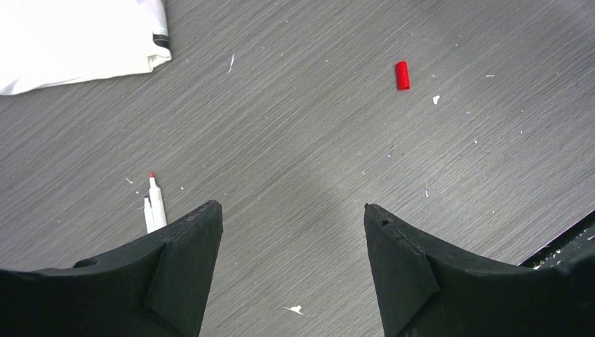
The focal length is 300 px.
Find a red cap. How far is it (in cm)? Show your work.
Location: (401, 75)
Edge pixels: (400, 61), (404, 90)
Size in pixels = √((404 - 400)² + (90 - 61)²) = 29 px
Real size ≈ 3.2 cm
Distance = focal length · real size / size in pixels = 300 · 3.2 / 29 = 33.1 cm
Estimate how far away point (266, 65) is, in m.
0.359
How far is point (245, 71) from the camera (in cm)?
36.0
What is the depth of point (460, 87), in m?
0.336
